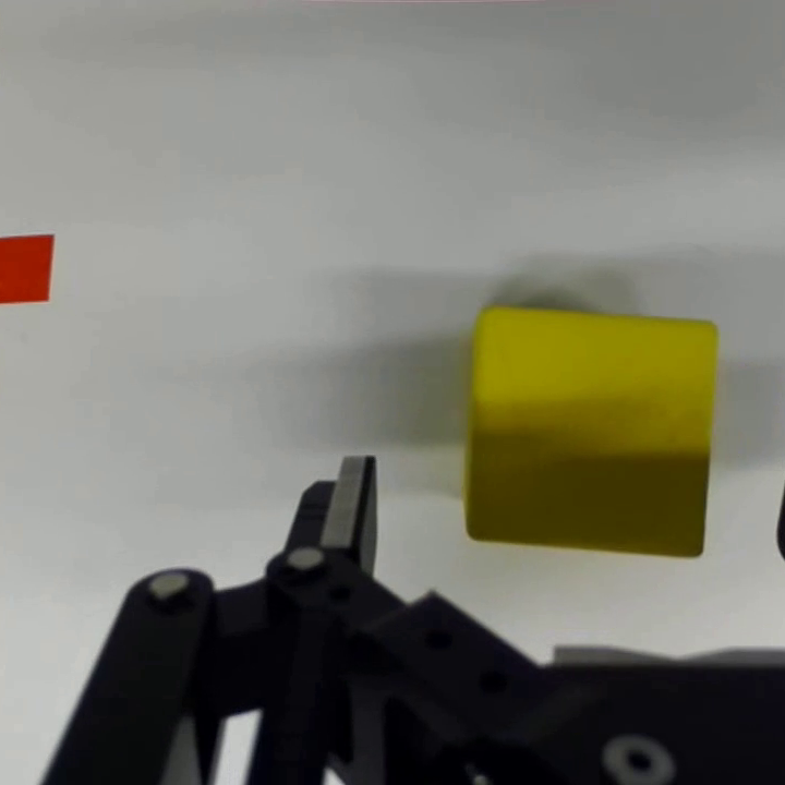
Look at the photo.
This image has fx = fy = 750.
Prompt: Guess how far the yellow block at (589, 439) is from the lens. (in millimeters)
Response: 156 mm

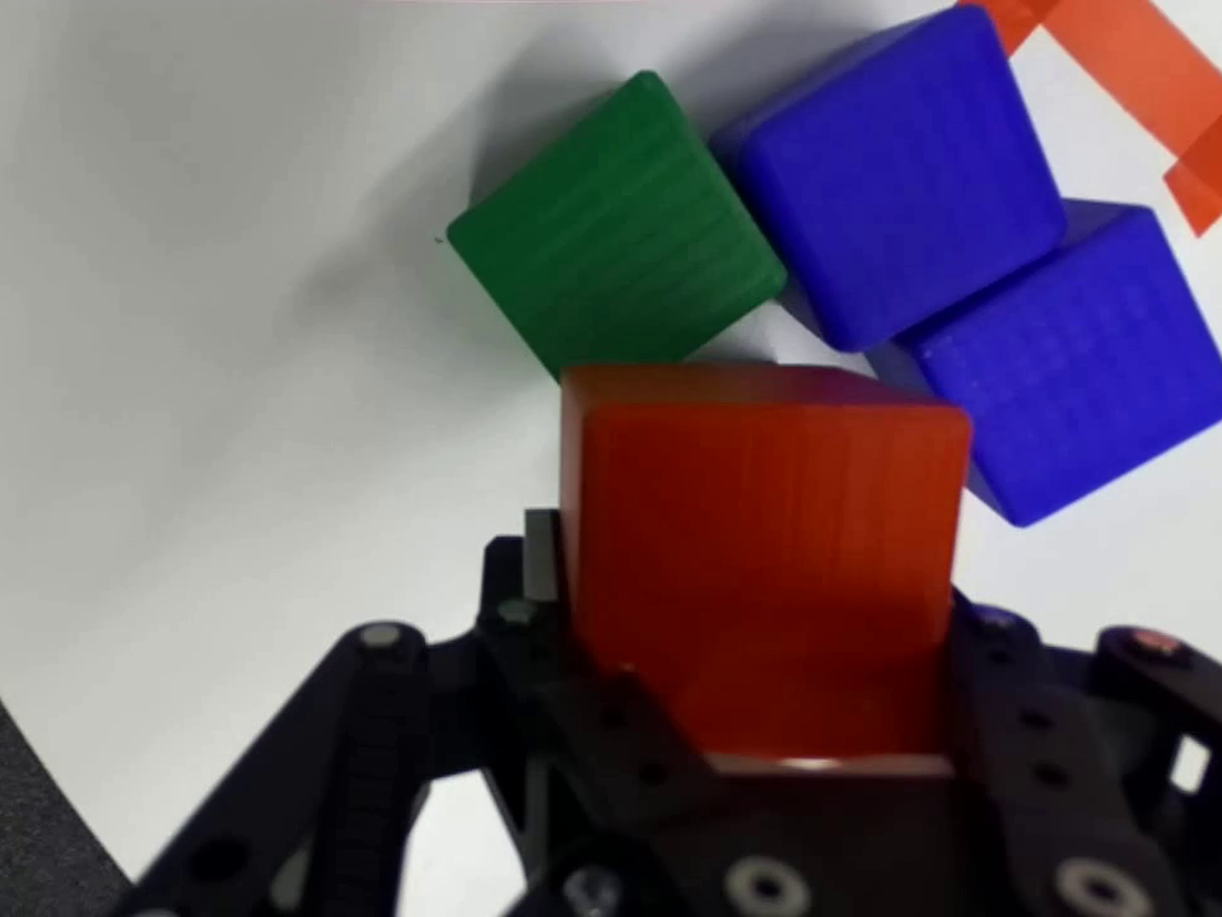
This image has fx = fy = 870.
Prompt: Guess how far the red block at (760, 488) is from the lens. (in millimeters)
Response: 116 mm

